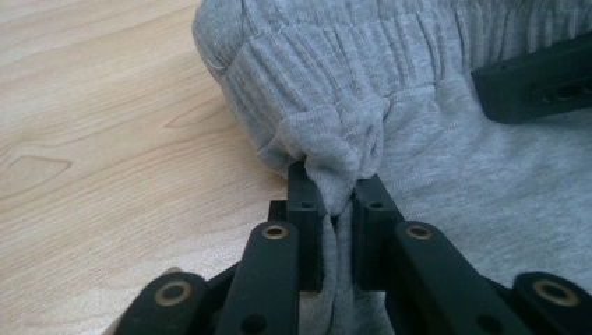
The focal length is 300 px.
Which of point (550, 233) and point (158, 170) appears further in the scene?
point (158, 170)

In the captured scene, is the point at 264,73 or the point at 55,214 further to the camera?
the point at 55,214

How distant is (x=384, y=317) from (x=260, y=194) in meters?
0.059

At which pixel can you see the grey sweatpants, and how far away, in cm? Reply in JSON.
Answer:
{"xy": [489, 189], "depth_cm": 9.8}

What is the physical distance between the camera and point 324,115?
0.087 meters

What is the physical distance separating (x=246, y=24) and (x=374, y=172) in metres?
0.058

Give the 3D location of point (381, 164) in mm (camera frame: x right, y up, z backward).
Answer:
(29, 1, -101)

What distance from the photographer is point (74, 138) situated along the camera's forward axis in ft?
0.393

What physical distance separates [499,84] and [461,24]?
0.025m

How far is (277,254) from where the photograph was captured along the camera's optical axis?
6.1cm

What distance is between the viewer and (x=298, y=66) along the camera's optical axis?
0.088 meters

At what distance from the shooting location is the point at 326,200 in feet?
0.275

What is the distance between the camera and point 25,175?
112mm

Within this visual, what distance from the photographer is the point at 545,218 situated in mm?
94

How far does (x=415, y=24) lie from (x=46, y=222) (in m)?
0.145

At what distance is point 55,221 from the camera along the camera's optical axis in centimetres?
10.5

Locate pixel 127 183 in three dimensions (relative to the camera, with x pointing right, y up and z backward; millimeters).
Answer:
(-63, -6, -113)

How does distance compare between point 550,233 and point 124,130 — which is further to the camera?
point 124,130
